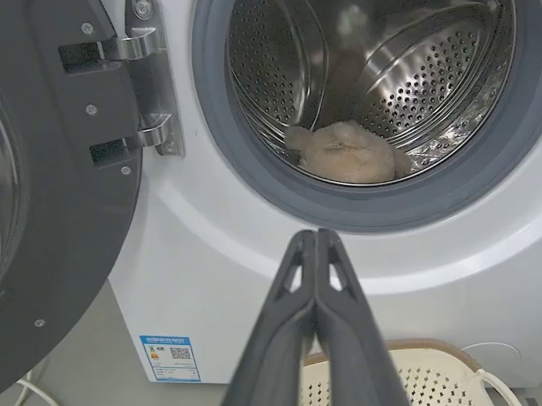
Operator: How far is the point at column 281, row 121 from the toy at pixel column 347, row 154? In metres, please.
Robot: Best guess: 0.269 metres.
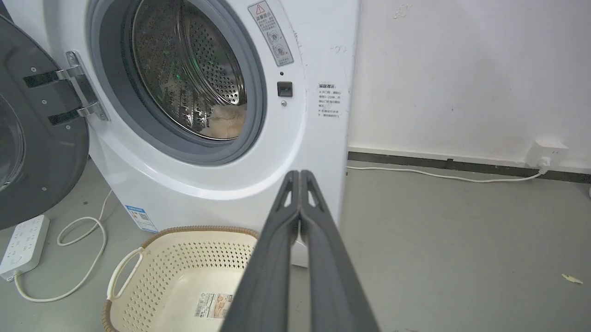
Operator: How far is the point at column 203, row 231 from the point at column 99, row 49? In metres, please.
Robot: Best guess: 0.417 metres.
